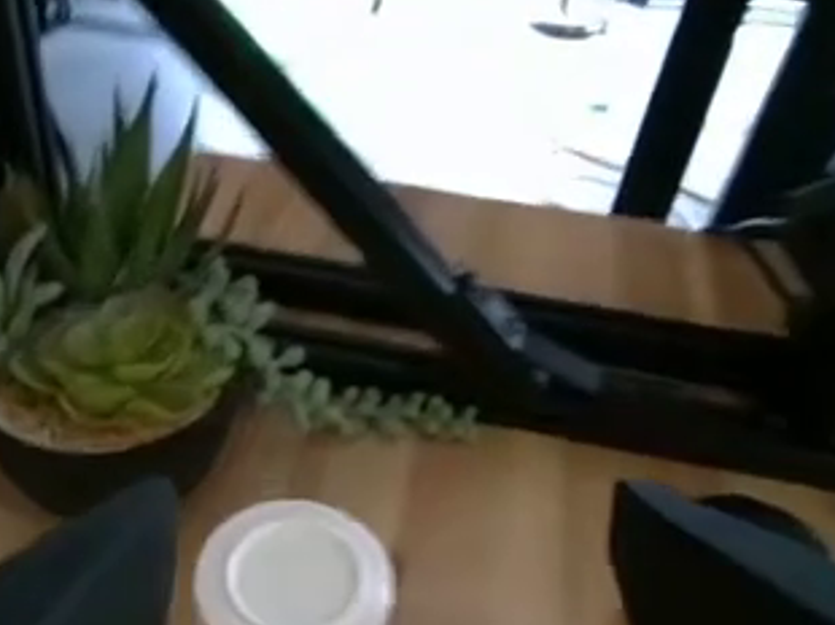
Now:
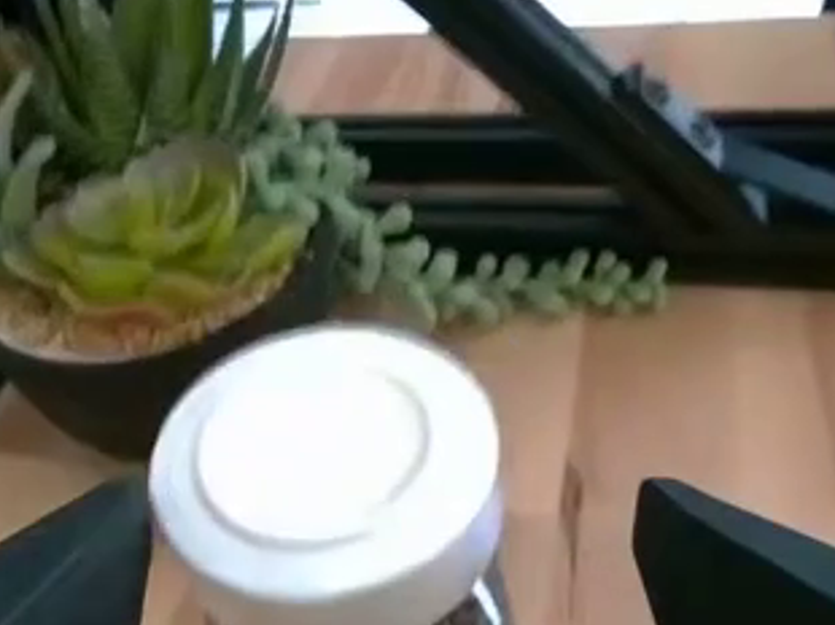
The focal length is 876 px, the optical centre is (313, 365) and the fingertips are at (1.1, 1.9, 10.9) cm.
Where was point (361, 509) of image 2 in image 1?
[318, 618]
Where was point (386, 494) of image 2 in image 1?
[333, 612]
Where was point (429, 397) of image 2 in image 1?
[359, 555]
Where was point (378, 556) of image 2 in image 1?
out of view
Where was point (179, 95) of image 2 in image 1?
[151, 256]
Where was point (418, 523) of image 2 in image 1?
out of view
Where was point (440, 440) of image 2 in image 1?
[364, 583]
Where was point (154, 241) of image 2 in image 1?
[133, 372]
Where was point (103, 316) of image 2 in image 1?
[92, 425]
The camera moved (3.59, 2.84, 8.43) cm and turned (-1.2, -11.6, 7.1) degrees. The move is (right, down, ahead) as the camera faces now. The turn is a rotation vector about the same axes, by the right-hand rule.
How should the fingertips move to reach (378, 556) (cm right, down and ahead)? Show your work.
Same point in image 1: out of view, so can't triangulate
Estimated depth ≈ 9.9 cm
Right of the camera = (x − centre x) × depth / focal length = (378 − 313) × 9.9 / 876 = 0.7 cm
Down from the camera = (y − centre y) × depth / focal length = (556 − 365) × 9.9 / 876 = 2.2 cm
From the fingertips = (right, down, depth) − fingertips = (0.7, 2.2, 9.9) − (1.1, 1.9, 10.9) = (-0.4, 0.3, -1.0) cm
Between the fingers? yes
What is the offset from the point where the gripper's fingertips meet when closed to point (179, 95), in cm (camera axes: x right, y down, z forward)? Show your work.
Same point in image 1: (151, 256)
Lens distortion: small
Corrected for the turn = (151, 256) rotated by (1.2, 11.6, -7.1) degrees = (316, 249)
Disparity in y = 249 − 95 = 154 px
Pixels from centre = 249 − 365 = -116 px
Depth = (focal length × move down − pixels from centre × move ahead) / disparity = (876 × 2.84 − (-116) × 8.43) / 154 = (2487.84 − (-977.88)) / 154 = 3465.72 / 154 = 22.5 cm
Right of the camera = (x − centre x) × depth / focal length = (179 − 313) × 22.5 / 876 = -3.4 cm
Down from the camera = (y − centre y) × depth / focal length = (95 − 365) × 22.5 / 876 = -6.9 cm
From the fingertips = (right, down, depth) − fingertips = (-3.4, -6.9, 22.5) − (1.1, 1.9, 10.9) = (-4.5, -8.8, 11.6) cm
Between the fingers? no
